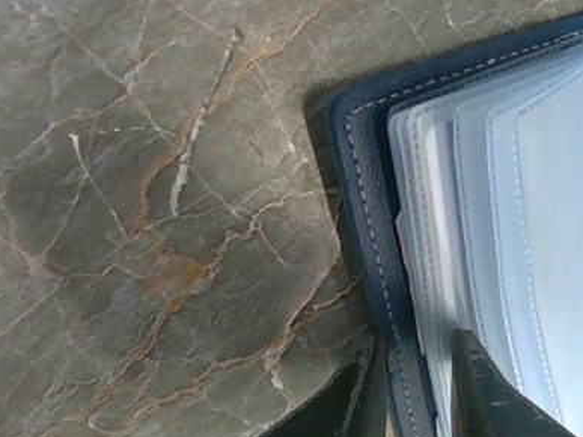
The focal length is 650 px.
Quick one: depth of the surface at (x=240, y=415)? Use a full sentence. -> The surface at (x=240, y=415) lies at roughly 14.4 cm from the camera.
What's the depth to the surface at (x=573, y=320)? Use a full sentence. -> The camera's distance to the surface at (x=573, y=320) comes out to 14.6 cm.
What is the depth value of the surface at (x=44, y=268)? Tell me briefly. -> The depth of the surface at (x=44, y=268) is 12.4 cm.
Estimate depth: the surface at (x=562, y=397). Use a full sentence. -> Along the camera's viewing axis, the surface at (x=562, y=397) is 15.1 cm out.
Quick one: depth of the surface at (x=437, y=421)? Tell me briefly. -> The depth of the surface at (x=437, y=421) is 15.8 cm.
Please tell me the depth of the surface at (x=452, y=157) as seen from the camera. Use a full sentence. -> The image puts the surface at (x=452, y=157) at a depth of 12.5 cm.
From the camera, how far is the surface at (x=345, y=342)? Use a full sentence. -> The image puts the surface at (x=345, y=342) at a depth of 14.7 cm.
